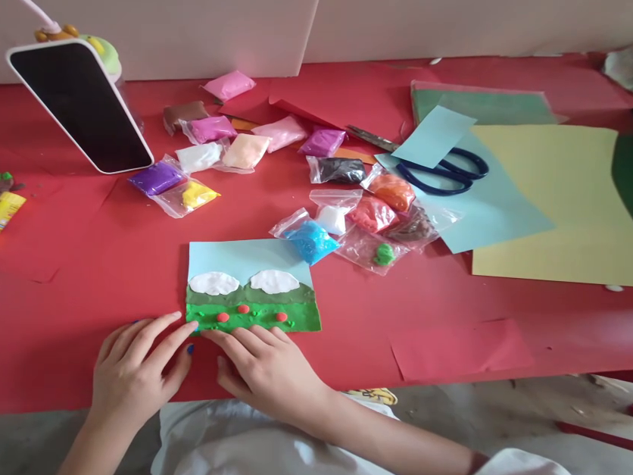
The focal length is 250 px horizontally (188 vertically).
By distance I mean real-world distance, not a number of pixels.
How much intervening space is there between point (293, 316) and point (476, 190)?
0.325 m

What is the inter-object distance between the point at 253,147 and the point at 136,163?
6.51 inches

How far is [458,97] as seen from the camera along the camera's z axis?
0.478 m

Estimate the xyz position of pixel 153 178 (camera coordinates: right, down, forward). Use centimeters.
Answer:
(-21.0, -10.7, 28.5)

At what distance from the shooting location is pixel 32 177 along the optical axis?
25.6 cm

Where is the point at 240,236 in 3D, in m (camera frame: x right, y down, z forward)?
(-0.093, -0.003, 0.299)

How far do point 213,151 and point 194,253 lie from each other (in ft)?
0.640

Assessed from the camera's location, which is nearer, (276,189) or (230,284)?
(230,284)

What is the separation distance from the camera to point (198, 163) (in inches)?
12.56

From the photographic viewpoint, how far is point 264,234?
12.09 inches

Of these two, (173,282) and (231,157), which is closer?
(173,282)

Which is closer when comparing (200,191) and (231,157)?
(200,191)

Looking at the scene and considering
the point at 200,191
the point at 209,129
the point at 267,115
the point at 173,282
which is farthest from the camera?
the point at 267,115

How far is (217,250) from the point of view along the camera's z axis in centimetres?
28.4

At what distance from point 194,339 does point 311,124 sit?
415 millimetres

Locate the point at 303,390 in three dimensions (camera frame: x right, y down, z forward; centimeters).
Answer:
(-1.0, 18.2, 21.6)

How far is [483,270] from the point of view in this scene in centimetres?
37.3

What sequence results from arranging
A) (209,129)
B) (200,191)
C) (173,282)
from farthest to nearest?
(209,129), (200,191), (173,282)

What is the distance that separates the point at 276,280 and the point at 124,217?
23.1 centimetres

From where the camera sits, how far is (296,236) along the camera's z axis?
11.74 inches

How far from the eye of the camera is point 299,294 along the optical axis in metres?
0.293

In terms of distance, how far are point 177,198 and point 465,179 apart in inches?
15.14

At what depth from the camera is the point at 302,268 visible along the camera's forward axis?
306 millimetres
